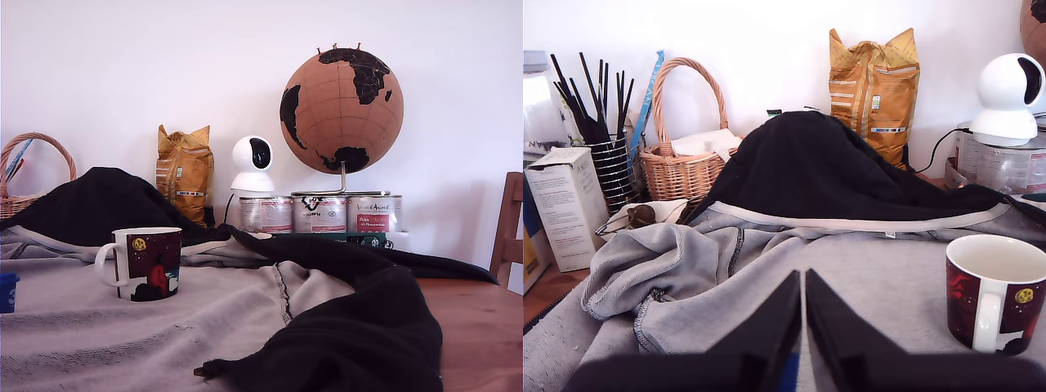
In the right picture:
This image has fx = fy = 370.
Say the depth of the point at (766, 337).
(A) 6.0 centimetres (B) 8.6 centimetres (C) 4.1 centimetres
(B) 8.6 centimetres
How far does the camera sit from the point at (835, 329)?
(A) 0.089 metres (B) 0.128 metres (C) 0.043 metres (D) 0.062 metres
(A) 0.089 metres
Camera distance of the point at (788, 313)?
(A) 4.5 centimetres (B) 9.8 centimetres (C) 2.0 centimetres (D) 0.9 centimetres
(B) 9.8 centimetres
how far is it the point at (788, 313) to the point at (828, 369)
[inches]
0.7 inches
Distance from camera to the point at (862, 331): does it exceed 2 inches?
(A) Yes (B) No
(A) Yes
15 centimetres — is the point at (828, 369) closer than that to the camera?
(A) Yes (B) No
(A) Yes
